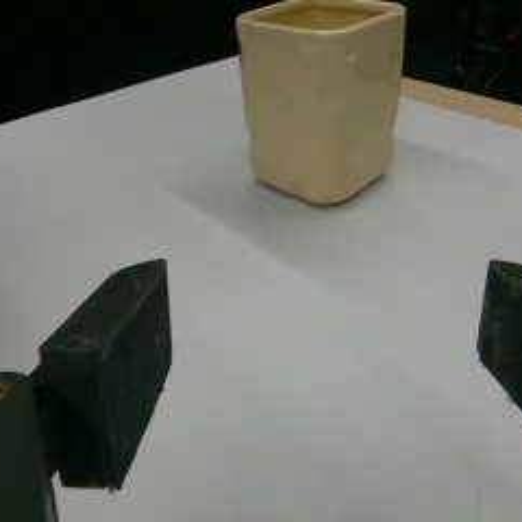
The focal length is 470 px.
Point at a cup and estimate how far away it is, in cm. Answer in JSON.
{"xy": [320, 46], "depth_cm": 24.0}
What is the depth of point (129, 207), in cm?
32.3
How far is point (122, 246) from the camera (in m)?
0.29
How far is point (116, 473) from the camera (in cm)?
6.9
